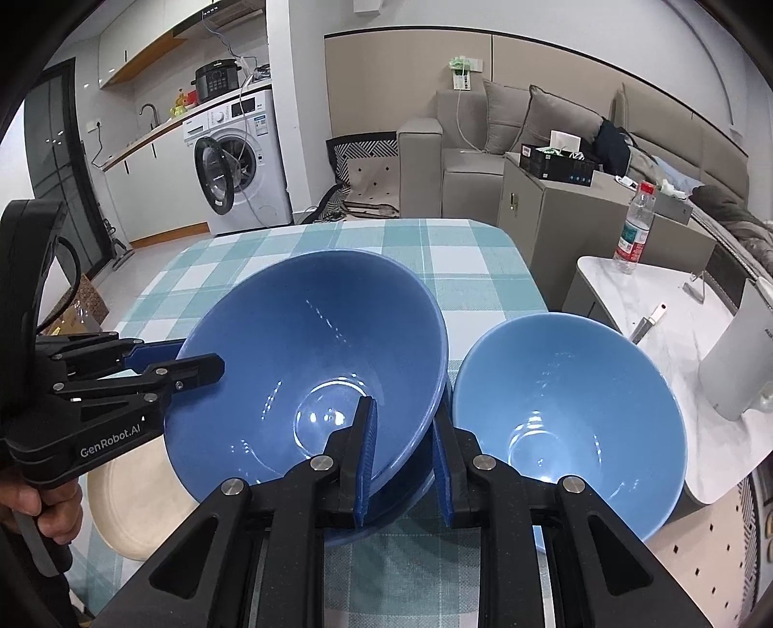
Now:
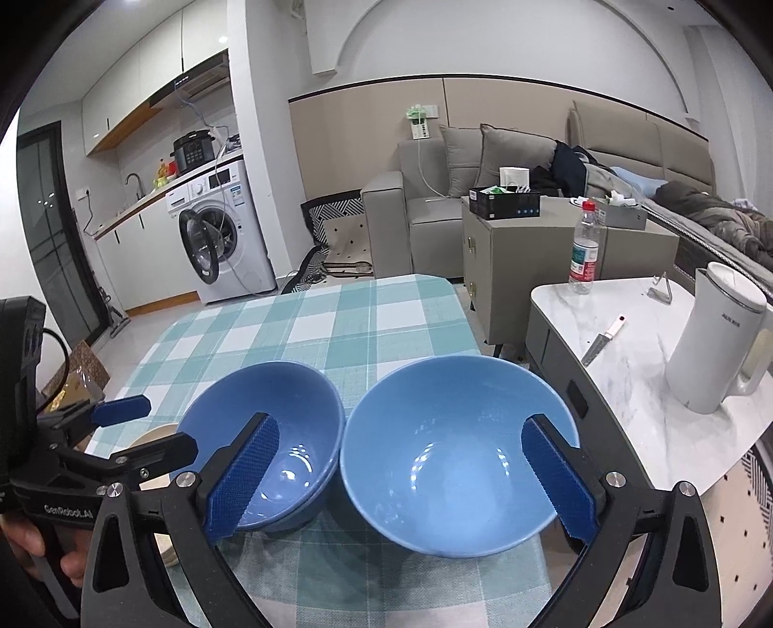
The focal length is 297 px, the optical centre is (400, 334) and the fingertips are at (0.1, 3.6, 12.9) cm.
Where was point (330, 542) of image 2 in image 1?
[396, 532]
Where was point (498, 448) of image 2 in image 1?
[591, 430]
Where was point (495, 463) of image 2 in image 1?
[586, 446]
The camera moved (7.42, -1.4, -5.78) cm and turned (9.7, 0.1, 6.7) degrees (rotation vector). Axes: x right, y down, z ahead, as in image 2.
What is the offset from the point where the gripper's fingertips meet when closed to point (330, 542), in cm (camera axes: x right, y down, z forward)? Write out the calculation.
In image 1: (396, 532)
Lens distortion: too large to triangulate
Estimated depth: about 20.8 cm
Right of the camera: about -6.1 cm
Down from the camera: about 18.3 cm
Offset = (right, down, depth) - fingertips = (-6.1, 18.3, 20.8) - (0.1, 3.6, 12.9) = (-6.2, 14.7, 7.9) cm
Between the fingers? no
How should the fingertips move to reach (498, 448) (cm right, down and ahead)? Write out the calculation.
In image 1: (591, 430)
Lens distortion: too large to triangulate
Estimated depth: about 23.7 cm
Right of the camera: about 8.6 cm
Down from the camera: about 10.0 cm
Offset = (right, down, depth) - fingertips = (8.6, 10.0, 23.7) - (0.1, 3.6, 12.9) = (8.5, 6.4, 10.8) cm
Between the fingers? no
